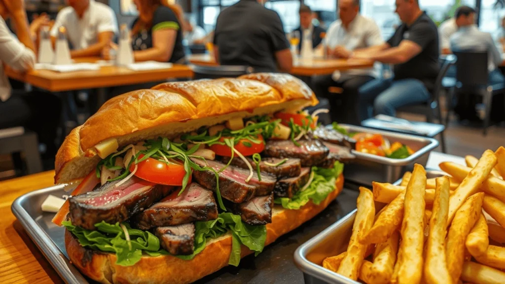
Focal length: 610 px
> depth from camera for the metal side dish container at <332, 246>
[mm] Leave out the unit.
486
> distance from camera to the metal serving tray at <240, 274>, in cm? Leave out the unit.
51.9
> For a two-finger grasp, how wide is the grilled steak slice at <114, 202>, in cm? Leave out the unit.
3.2
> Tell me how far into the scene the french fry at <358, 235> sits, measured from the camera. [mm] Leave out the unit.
460
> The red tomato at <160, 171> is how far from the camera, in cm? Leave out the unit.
51.8
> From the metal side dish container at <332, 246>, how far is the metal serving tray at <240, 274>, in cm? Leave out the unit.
8.6
